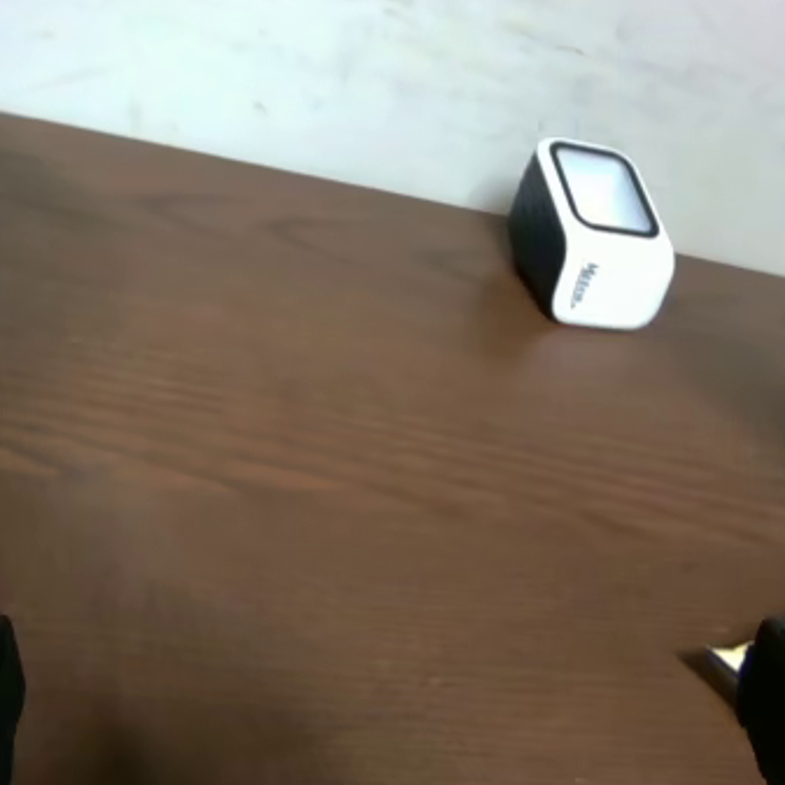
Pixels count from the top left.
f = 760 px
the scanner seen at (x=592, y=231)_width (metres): 0.110
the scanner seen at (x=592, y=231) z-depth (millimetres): 487
